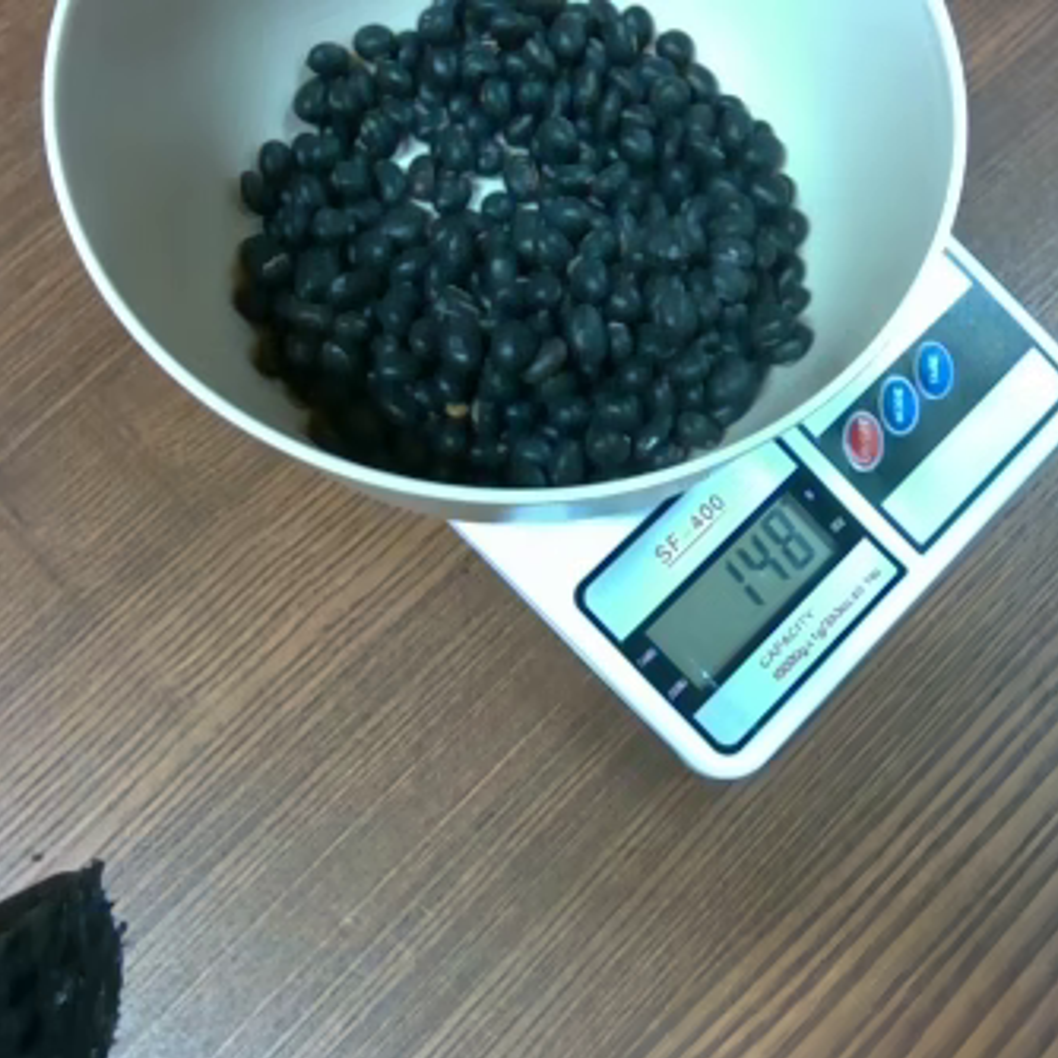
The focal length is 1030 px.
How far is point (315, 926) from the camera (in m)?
0.248
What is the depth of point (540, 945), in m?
0.251
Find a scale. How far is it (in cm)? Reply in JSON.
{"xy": [726, 597], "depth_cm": 25.5}
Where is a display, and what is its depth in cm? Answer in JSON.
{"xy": [777, 559], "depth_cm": 25.8}
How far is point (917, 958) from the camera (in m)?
0.258
